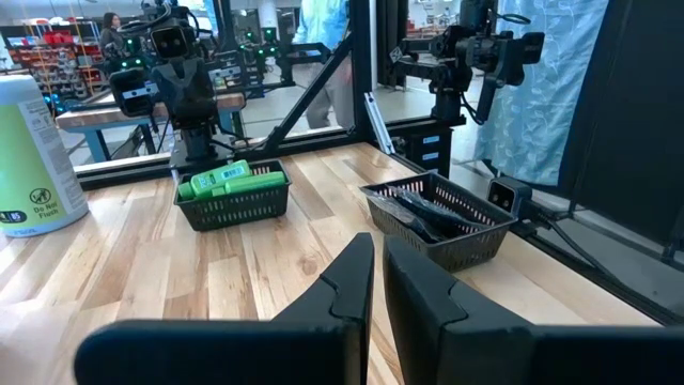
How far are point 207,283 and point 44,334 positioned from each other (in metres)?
0.152

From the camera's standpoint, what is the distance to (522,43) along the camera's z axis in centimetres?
58.7

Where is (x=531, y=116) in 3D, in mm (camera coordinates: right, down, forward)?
(1186, -503, 2177)

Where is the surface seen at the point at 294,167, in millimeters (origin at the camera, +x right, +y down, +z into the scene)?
(-101, -57, 702)

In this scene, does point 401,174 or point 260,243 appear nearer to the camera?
point 260,243

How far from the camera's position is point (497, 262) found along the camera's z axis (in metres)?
0.376

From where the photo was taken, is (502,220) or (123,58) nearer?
(502,220)

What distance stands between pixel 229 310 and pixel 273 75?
1.885 meters

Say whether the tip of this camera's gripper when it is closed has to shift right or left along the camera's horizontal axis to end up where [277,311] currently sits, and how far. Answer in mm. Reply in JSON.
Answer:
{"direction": "left", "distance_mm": 76}

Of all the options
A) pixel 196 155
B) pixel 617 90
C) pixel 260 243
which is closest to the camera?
pixel 260 243

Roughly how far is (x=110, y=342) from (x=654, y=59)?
224.6 cm

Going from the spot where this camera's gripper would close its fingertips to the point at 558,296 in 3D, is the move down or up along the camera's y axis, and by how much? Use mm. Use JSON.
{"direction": "down", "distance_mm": 77}

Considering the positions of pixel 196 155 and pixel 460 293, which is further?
pixel 196 155

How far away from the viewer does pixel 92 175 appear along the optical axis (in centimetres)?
68.1

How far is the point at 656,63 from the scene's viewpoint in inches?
62.70

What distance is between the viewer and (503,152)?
238.3 centimetres

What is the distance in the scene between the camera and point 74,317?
1.147 feet

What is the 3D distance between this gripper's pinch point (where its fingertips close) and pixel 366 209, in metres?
0.410

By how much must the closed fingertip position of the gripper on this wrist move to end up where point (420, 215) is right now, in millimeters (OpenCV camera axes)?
(73, 3, 270)

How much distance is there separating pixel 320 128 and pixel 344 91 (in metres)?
0.112

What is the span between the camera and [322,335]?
0.034 m

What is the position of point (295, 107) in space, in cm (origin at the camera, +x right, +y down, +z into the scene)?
(-10.4, -18.8, 74.0)

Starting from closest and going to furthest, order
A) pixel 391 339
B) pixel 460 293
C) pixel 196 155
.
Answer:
pixel 460 293 < pixel 391 339 < pixel 196 155

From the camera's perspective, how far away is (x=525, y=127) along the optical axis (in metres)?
2.223

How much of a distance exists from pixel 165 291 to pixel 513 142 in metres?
2.390

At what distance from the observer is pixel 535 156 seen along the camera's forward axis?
223.2cm

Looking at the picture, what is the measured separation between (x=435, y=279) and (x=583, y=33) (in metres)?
2.400
